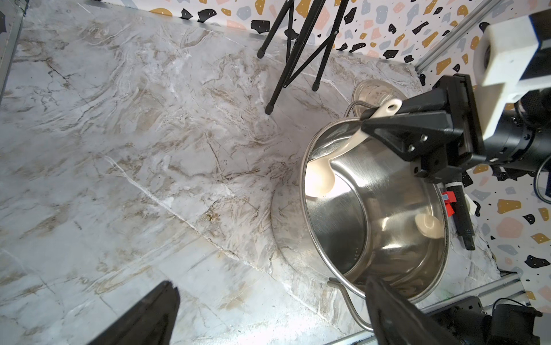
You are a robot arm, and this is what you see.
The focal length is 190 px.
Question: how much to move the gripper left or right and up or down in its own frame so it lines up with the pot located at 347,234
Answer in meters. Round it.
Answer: right 0.17 m and down 0.21 m

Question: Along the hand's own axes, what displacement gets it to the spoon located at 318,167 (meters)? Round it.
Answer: right 0.08 m, down 0.05 m and forward 0.25 m

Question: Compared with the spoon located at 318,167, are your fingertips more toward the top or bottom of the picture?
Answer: bottom

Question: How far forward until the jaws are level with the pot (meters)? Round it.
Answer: 0.28 m

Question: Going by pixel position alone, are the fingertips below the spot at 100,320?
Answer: no

